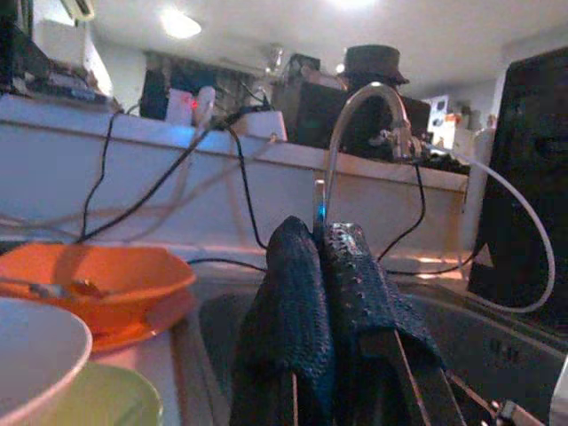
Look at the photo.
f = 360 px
Prompt: Estimate the distance from the camera to the curved faucet near <355, 98>. Give it in cm. Leave out the unit.
Response: 54.6

Prompt: Estimate the distance from the camera to the surface at <182, 409>. Give it in cm. Leave out the unit.
Response: 25.4

Prompt: Estimate the distance from the camera to the surface at <387, 287>. Give it in cm. Leave out the unit.
Response: 6.8

Prompt: Estimate the distance from the camera to the surface at <51, 250>. Give it in cm. Leave out the unit.
Response: 39.8

Prompt: Estimate the distance from the camera to the surface at <153, 273>. Give it in cm. Leave out the unit.
Response: 42.2

Prompt: Estimate the distance from the camera to the surface at <43, 256>. Give it in cm. Leave out the unit.
Response: 38.6

